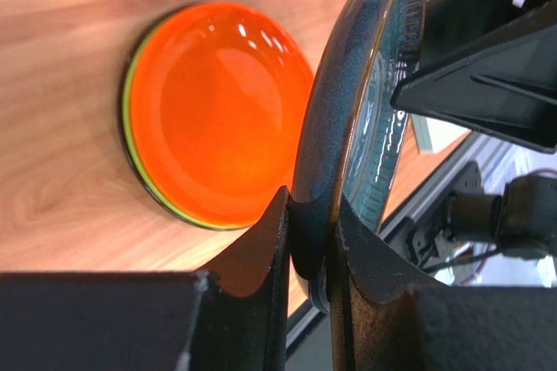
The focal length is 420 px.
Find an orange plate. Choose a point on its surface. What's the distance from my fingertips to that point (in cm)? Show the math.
Where the fingertips would meet: at (311, 198), depth ≈ 14.9 cm
Orange plate: at (220, 73), depth ≈ 29.0 cm
Ahead = object depth − fingertip depth = 29.0 − 14.9 = 14.1 cm
Right of the fingertips ≈ -6.4 cm
Down from the fingertips ≈ -6.9 cm
Straight-line distance = √(ahead² + right² + down²) = √(14.1² + (-6.4)² + (-6.9)²) = 17.0 cm
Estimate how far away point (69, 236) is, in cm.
23.4
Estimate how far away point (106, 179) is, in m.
0.25
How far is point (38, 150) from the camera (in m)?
0.23
